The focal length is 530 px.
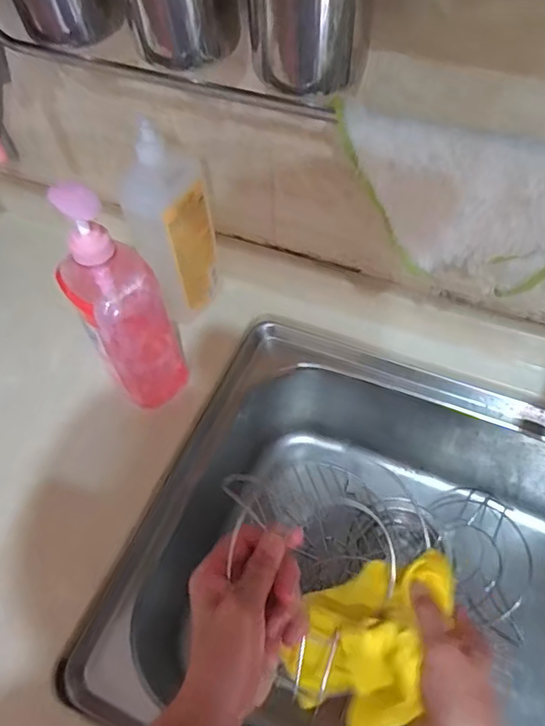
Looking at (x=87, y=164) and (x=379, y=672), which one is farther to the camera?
(x=87, y=164)

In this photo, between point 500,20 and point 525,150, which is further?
point 500,20

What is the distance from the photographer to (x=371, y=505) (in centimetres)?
71.9

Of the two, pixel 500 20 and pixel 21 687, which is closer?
pixel 500 20

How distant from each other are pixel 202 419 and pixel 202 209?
233 millimetres

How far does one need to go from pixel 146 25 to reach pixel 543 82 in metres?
0.29

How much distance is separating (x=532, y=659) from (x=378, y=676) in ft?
1.16

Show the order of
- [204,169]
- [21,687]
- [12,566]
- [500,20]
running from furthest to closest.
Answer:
[204,169], [12,566], [21,687], [500,20]

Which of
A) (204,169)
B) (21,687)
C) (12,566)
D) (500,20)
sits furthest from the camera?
(204,169)

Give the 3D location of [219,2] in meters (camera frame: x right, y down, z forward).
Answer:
(-0.038, -0.258, 0.377)

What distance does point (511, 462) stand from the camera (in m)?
0.65

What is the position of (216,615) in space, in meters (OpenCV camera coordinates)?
(-0.037, 0.169, 0.357)

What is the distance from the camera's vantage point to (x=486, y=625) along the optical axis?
0.64m

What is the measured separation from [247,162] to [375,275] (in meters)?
0.19

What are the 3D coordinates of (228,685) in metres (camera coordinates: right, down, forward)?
(-0.028, 0.207, 0.343)

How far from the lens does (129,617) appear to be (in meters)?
0.52

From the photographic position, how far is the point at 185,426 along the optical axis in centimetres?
58.3

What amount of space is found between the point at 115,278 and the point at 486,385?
1.396 ft

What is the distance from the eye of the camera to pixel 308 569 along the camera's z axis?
66.5 cm

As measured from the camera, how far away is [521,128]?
16.45 inches

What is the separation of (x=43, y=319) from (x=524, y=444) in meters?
0.61

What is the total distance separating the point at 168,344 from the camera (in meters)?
0.53

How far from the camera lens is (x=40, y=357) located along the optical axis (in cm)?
65.2
